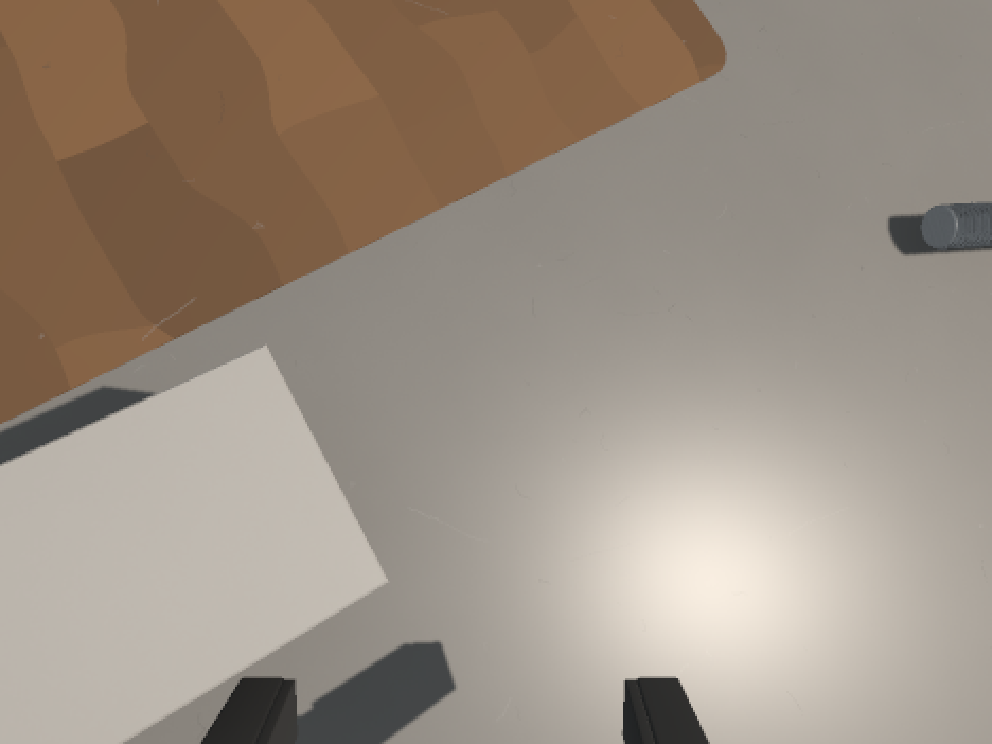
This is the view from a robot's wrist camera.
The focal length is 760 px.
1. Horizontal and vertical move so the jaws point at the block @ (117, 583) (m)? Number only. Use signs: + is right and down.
(-0.056, -0.036)
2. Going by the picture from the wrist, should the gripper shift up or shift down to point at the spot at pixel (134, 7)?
up
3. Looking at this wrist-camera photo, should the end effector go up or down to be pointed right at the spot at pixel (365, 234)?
up
